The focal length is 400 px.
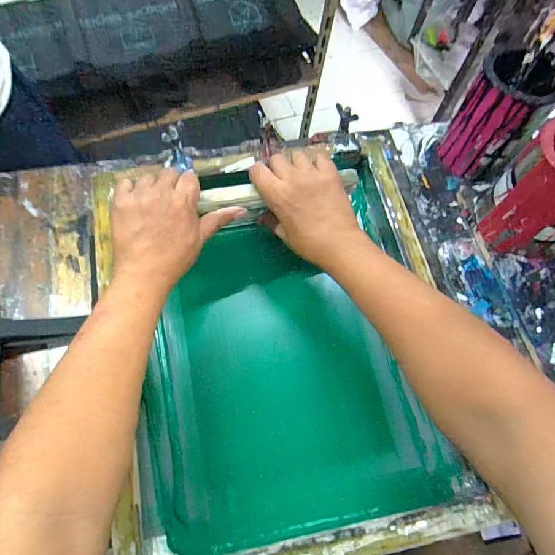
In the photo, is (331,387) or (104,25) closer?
(331,387)

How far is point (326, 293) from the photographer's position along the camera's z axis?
0.529 meters

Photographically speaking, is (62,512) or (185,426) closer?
(62,512)

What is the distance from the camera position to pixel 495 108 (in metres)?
0.534

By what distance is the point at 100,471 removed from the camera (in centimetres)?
27.9

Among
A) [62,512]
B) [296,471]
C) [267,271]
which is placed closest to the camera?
[62,512]

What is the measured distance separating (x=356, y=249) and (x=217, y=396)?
0.236 meters

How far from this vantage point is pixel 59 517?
24.2 centimetres

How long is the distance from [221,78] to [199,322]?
0.972 metres

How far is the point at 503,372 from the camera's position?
0.299 meters

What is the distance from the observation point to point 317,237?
0.419 metres

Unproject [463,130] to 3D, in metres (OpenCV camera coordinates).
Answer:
(0.263, -0.204, 0.586)

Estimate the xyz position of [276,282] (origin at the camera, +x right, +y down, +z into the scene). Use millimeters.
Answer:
(-1, 9, 544)

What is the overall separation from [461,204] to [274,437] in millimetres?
425

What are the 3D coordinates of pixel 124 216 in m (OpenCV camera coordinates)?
(-0.152, -0.059, 0.403)

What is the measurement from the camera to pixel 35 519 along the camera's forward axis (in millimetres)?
232

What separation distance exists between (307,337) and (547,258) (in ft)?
1.136

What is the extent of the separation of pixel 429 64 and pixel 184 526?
1.816m

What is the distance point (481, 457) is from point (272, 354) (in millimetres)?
263

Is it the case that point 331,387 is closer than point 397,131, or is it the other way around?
point 331,387

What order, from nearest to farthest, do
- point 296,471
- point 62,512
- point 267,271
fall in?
point 62,512
point 296,471
point 267,271

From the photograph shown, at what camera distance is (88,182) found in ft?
1.916

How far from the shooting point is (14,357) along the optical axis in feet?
1.516
